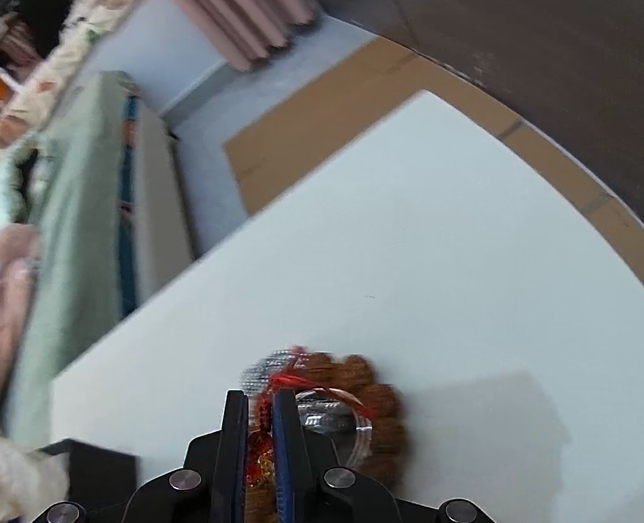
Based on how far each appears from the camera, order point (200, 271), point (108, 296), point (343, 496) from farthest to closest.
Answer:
1. point (108, 296)
2. point (200, 271)
3. point (343, 496)

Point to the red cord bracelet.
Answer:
(260,461)

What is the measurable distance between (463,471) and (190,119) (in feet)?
5.62

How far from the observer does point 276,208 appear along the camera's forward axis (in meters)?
0.28

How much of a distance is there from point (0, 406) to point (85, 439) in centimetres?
25.9

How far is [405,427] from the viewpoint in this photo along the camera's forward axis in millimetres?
162

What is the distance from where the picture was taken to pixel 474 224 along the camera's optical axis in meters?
0.19

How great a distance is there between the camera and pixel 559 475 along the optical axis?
0.389 feet

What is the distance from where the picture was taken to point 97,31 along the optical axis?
3.830 ft

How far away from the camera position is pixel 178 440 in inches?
8.47

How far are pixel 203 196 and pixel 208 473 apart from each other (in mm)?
1196

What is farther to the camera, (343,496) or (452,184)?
(452,184)

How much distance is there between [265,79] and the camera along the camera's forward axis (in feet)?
4.63

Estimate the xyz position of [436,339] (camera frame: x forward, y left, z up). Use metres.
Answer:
(0.176, -0.054, -0.035)

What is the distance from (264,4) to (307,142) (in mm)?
694

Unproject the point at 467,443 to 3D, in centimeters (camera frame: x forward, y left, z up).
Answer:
(14.5, -6.4, -7.3)

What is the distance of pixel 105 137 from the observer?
2.796ft

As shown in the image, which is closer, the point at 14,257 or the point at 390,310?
the point at 390,310
